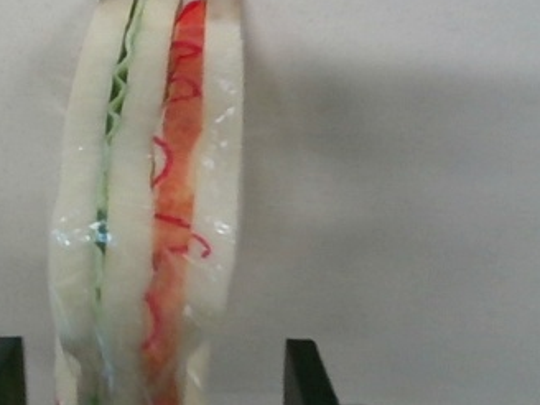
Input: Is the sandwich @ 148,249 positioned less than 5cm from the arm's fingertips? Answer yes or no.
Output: yes
